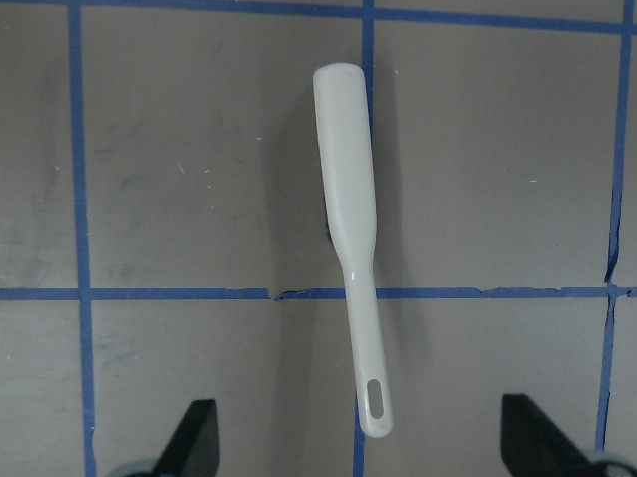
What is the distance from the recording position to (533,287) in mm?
429

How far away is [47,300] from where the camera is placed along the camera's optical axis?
391mm

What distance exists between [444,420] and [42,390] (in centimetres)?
35.8

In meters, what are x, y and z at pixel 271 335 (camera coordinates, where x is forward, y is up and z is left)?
(0.412, -0.086, 0.041)

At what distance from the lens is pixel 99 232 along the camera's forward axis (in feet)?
1.275

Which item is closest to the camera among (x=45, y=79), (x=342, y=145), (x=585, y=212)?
(x=342, y=145)

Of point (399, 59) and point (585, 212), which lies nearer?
point (399, 59)

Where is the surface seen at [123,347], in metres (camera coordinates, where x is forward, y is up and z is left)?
(0.401, -0.094, 0.168)

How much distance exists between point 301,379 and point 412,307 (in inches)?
4.66

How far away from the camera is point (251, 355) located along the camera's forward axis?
0.412m

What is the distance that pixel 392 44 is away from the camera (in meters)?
0.393

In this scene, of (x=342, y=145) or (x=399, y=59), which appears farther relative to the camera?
(x=399, y=59)

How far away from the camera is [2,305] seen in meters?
0.388

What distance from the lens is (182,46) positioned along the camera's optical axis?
14.90 inches

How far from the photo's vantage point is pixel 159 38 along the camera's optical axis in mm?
376

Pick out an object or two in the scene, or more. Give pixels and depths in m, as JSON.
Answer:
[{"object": "brush", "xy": [349, 197], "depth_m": 0.353}]

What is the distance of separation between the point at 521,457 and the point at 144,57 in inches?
14.89

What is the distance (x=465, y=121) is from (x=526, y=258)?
0.451ft
